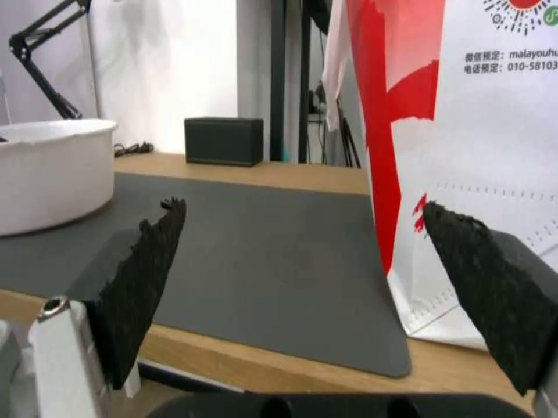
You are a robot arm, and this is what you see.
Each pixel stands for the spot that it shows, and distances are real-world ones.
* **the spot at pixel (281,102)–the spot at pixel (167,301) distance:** 776 mm.
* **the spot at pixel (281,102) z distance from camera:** 970 mm.
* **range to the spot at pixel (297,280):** 320 mm.
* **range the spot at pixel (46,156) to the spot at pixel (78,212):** 84 mm.
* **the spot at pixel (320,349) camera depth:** 241 mm.
